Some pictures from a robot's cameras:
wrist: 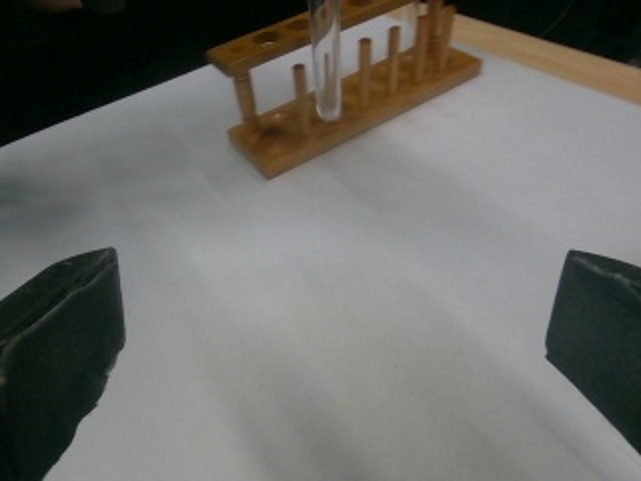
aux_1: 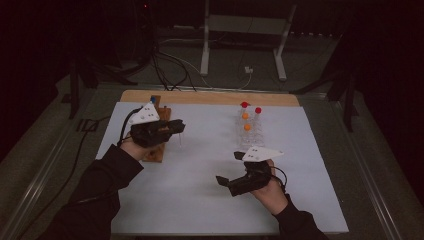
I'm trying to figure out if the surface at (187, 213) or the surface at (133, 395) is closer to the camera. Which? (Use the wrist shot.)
The surface at (133, 395)
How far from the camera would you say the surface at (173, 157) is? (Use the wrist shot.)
Around 15 inches
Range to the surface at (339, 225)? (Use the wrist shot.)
Around 12 inches
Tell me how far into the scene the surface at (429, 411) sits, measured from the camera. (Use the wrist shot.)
Around 9 inches
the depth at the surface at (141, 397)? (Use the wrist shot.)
Around 9 inches
